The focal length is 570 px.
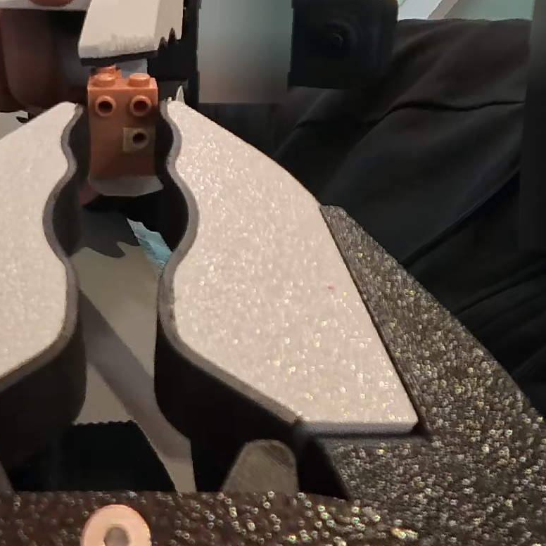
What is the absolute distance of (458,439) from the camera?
0.073 metres

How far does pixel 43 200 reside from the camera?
0.087 m

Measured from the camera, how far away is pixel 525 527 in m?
0.068

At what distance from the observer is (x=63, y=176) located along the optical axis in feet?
0.303

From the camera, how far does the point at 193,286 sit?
0.081 m

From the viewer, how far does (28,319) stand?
7.1 centimetres
